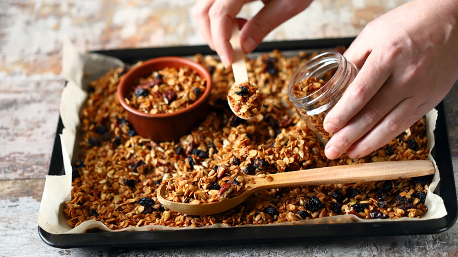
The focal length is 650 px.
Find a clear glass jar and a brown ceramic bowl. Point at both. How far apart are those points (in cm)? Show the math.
Clear glass jar: pixel (325, 93), depth ≈ 56.6 cm
Brown ceramic bowl: pixel (164, 119), depth ≈ 62.5 cm
Gap across the image ≈ 14.8 cm
Depth gap = 62.5 - 56.6 = 5.9 cm
Total distance = sqrt(gap across the image^2 + depth gap^2) = sqrt(14.8^2 + 5.9^2) = 15.9 cm
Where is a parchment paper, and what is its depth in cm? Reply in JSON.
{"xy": [69, 134], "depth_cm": 64.5}
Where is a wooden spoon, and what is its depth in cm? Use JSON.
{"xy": [307, 179], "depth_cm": 56.8}
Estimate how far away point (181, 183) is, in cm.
57.1
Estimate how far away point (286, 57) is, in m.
0.73
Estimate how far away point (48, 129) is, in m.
0.70
